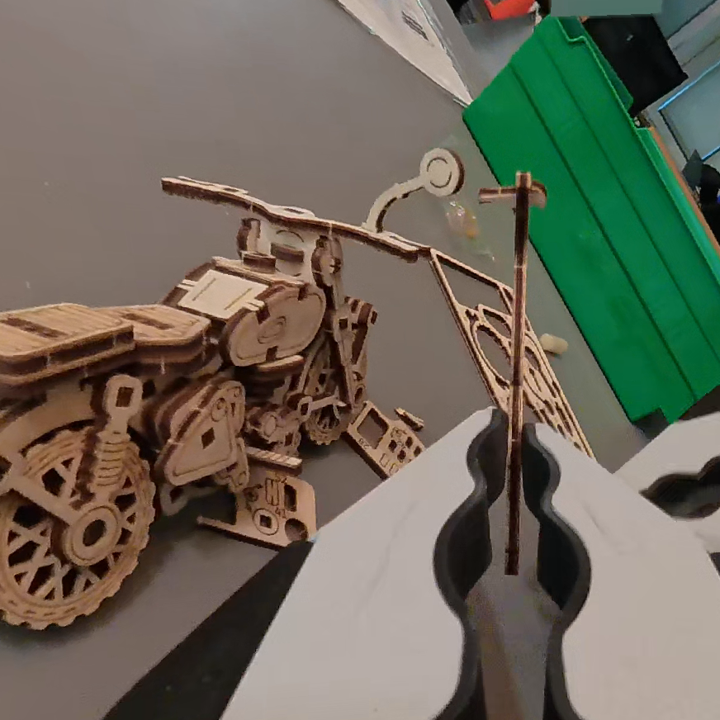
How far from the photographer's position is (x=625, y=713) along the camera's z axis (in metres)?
0.061

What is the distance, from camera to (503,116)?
0.512m

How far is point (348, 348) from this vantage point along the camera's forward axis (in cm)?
18.1

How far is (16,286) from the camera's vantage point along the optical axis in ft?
0.551

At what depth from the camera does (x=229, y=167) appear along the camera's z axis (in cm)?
25.6

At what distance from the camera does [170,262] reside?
8.16 inches

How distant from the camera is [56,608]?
119 mm
